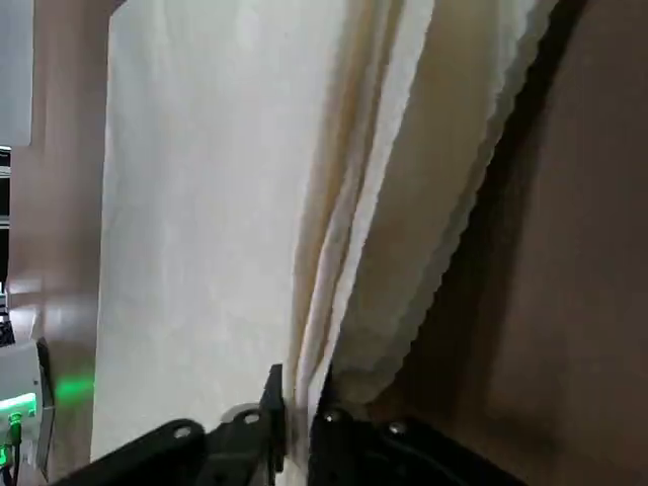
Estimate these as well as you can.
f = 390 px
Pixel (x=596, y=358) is 0.0 inches above the table.
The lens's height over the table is 4.5 inches.
